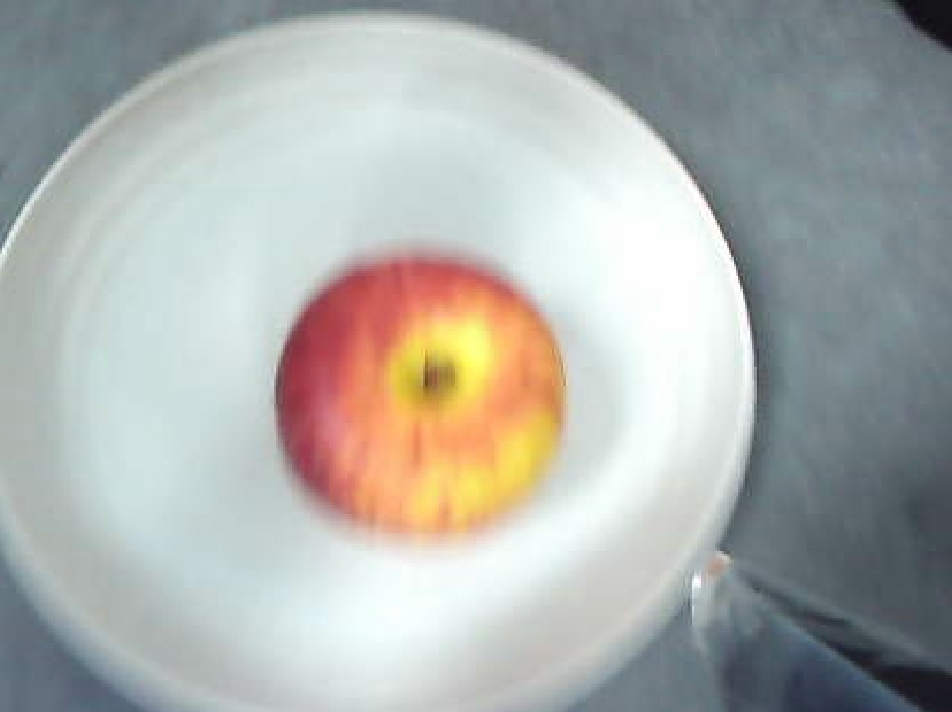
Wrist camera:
Which of the plate and the apple is at the greater distance from the camera?
plate
